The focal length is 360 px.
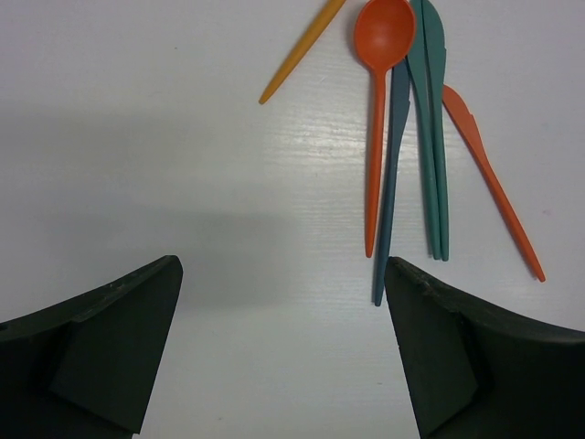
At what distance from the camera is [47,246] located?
23.5 centimetres

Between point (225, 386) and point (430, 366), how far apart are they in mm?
214

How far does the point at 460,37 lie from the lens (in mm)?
247

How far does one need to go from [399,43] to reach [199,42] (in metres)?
0.130

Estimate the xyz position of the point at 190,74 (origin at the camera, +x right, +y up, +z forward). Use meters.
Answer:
(-0.067, 0.096, 0.227)

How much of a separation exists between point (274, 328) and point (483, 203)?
18.8 cm

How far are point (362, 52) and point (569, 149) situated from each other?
0.605 feet

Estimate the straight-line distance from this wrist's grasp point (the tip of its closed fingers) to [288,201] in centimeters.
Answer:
10.8

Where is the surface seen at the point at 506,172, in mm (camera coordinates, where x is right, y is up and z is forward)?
(163, 40, 273)

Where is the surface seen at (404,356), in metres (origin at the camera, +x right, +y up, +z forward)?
(0.039, -0.046, 0.125)

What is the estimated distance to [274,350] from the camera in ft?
0.901

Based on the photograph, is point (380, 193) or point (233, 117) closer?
point (233, 117)

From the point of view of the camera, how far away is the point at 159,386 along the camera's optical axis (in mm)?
267

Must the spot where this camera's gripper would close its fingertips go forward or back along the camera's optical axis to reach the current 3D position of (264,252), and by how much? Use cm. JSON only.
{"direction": "forward", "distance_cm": 10.8}

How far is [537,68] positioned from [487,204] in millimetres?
104

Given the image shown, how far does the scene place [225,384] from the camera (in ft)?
0.901

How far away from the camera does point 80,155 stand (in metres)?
0.227

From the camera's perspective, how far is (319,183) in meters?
0.253

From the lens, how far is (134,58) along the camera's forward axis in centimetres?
22.0

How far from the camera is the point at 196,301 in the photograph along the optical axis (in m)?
0.258

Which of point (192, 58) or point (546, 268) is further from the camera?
point (546, 268)

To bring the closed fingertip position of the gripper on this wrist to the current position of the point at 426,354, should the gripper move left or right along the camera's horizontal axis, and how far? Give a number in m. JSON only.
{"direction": "right", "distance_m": 0.044}

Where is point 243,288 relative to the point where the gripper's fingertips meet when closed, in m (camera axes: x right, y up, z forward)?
(-0.032, -0.030, 0.111)

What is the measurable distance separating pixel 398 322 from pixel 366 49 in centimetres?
18.2

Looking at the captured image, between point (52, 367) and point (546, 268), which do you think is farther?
point (546, 268)

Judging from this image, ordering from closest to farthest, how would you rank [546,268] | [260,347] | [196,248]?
[196,248], [260,347], [546,268]

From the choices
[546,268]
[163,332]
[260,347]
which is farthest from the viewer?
[546,268]
